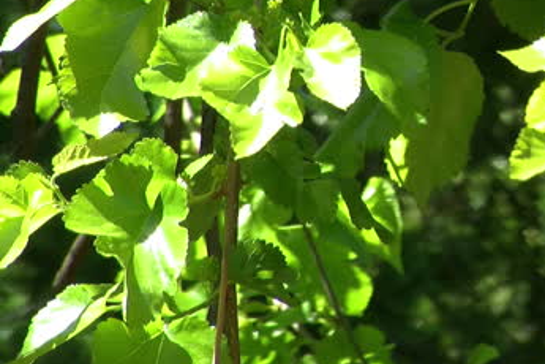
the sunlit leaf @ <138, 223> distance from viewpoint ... 84.7 cm
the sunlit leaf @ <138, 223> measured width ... 4.8 cm
